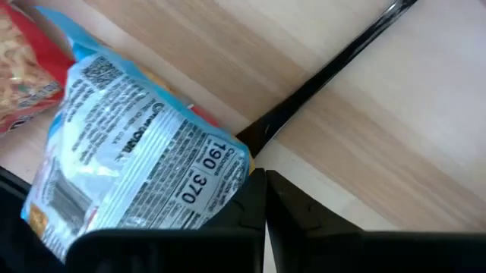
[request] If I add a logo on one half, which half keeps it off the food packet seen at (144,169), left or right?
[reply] right
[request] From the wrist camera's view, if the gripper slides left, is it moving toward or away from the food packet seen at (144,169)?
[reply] toward
